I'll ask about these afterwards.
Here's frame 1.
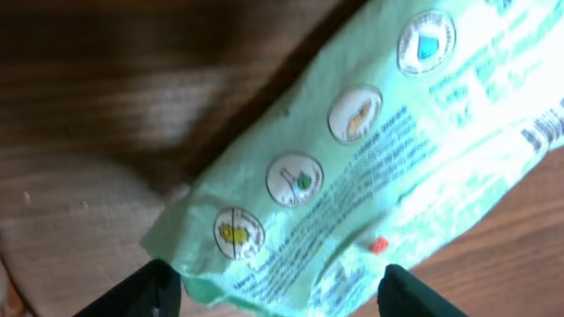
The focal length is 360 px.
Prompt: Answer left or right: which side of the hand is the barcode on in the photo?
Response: Right

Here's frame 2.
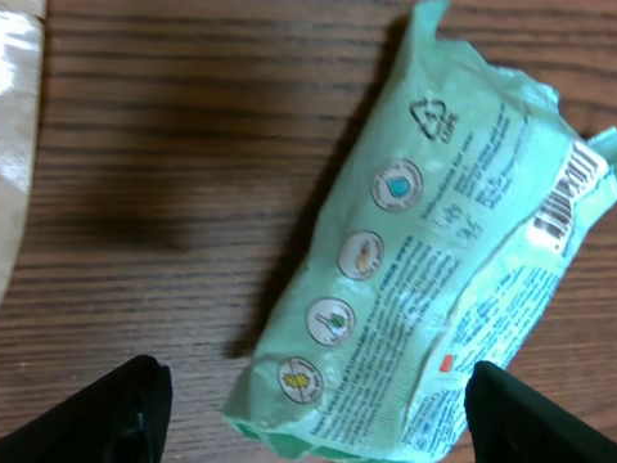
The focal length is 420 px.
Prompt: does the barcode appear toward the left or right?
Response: Right

